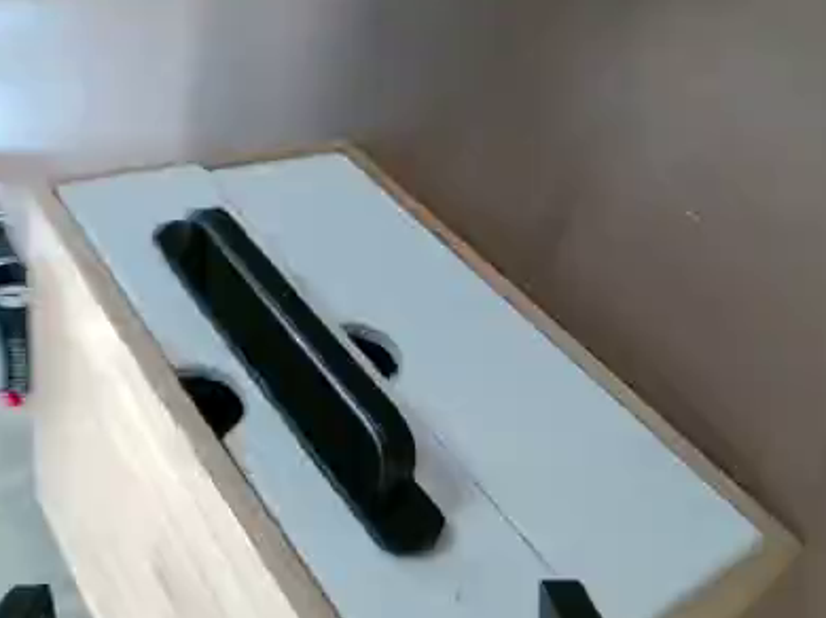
> What's the depth to the dark handle (cm)? Leave out the unit.
31.9
> In the tool frame, where vertically is the dark handle compared with the gripper's line of pointing (cm)? Leave out the unit. Use signs: + is down.
-0.4
